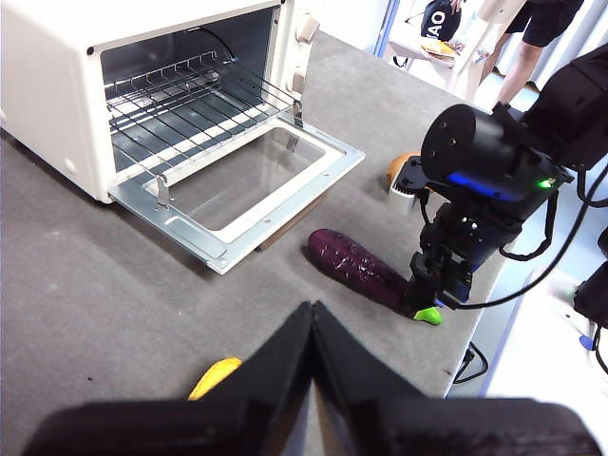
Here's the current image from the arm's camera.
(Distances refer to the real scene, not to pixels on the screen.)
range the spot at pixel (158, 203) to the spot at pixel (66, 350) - 16 cm
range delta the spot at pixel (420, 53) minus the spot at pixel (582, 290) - 138 cm
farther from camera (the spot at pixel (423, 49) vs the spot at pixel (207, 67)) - the spot at pixel (423, 49)
